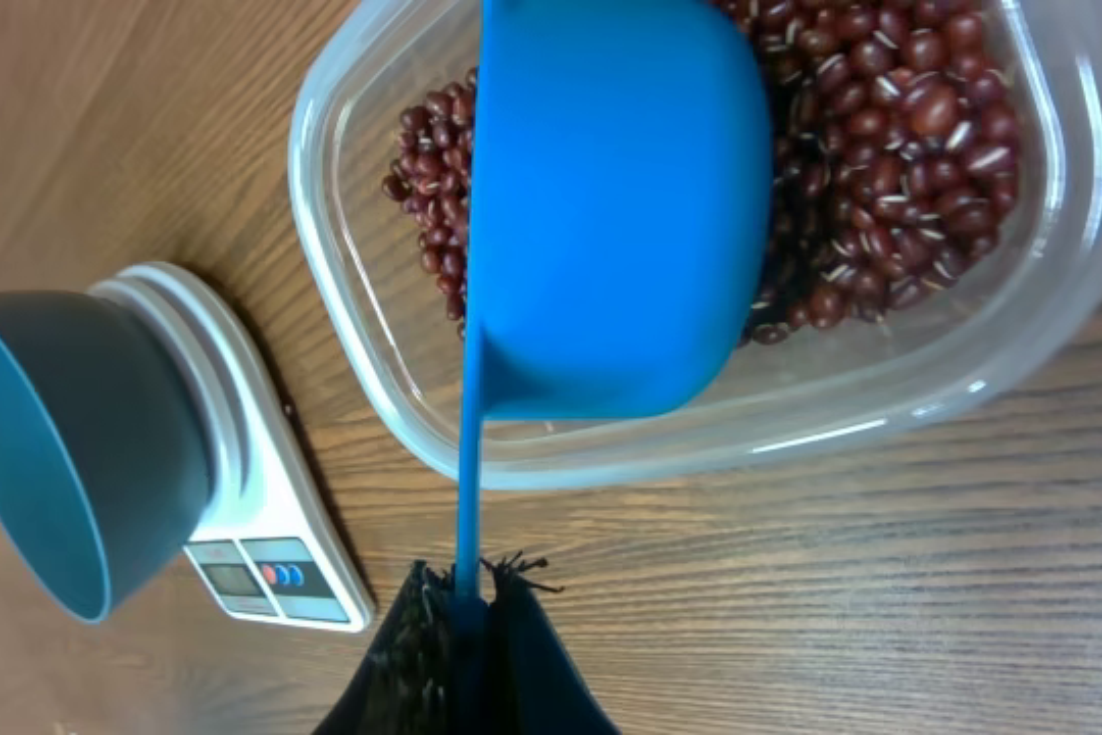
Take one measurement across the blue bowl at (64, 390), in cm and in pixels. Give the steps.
Actual size ≈ 13.9 cm
Edges: (11, 293), (151, 574)
Size in the image = √((151 - 11)² + (574 - 293)²) = 314 px
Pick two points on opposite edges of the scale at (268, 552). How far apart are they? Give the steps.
Actual size ≈ 21.8 cm
Edges: (138, 265), (299, 625)
Size in the image = √((299 - 138)² + (625 - 265)²) = 394 px
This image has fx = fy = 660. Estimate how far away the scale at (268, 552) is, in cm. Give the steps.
Depth = focal length × actual size / size in the image = 660 × 21.8 / 394 = 36.5 cm
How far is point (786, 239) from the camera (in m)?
0.144
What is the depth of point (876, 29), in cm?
12.1
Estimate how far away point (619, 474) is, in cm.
14.2
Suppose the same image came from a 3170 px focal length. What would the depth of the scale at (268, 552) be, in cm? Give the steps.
Depth = focal length × actual size / size in the image = 3170 × 21.8 / 394 = 175.4 cm
